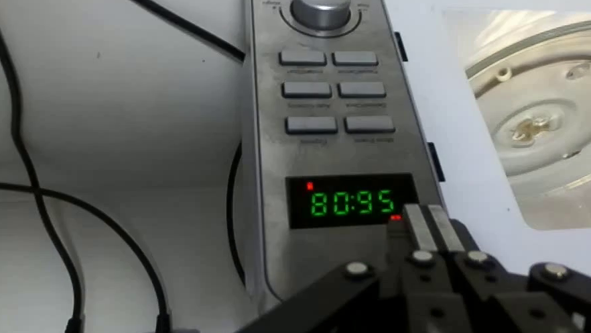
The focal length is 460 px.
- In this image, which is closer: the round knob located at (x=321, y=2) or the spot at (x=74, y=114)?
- The round knob located at (x=321, y=2) is closer.
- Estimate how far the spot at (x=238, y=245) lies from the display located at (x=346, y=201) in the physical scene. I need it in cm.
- Around 34.1 centimetres, point to point.
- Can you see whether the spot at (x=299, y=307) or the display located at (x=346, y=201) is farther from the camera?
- The display located at (x=346, y=201) is the more distant one.
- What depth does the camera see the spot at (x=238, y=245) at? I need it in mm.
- Close to 509 millimetres.
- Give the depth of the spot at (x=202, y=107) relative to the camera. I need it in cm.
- 43.8 centimetres or so.
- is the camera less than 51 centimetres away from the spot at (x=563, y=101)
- yes
